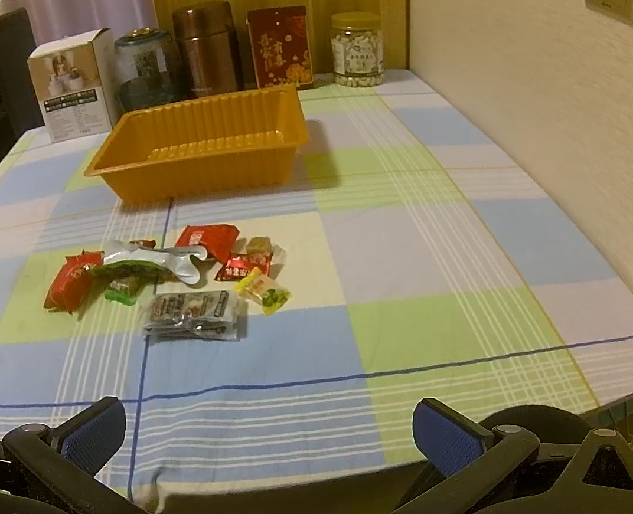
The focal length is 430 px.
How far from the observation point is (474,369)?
0.318m

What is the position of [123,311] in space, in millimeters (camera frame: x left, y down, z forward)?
(179, 50, 383)

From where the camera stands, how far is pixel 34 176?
2.045 ft

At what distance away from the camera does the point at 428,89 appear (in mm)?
793

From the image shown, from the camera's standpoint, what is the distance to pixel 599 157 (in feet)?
1.322

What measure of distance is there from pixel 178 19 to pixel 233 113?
9.61 inches

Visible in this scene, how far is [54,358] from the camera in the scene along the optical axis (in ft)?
1.104

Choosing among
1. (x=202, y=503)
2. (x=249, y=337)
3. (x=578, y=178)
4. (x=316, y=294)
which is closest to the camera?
(x=202, y=503)

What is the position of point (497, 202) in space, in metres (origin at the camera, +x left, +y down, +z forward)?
(-0.215, -0.068, 0.494)

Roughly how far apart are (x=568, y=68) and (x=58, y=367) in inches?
24.01

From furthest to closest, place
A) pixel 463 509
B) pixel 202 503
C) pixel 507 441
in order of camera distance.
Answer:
pixel 202 503, pixel 507 441, pixel 463 509

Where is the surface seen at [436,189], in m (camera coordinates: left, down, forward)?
(-0.145, -0.083, 0.517)

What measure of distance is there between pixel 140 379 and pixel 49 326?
5.08 inches

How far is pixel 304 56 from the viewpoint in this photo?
763 millimetres

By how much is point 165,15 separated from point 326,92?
352mm

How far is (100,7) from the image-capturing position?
1.347 m

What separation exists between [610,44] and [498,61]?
0.239m

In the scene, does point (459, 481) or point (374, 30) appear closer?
point (459, 481)

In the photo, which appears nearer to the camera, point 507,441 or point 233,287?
point 507,441

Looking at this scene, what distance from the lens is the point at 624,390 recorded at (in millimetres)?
286

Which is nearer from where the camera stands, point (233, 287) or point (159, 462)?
point (159, 462)

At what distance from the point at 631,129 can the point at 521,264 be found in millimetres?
186

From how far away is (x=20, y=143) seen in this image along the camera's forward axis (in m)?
0.755
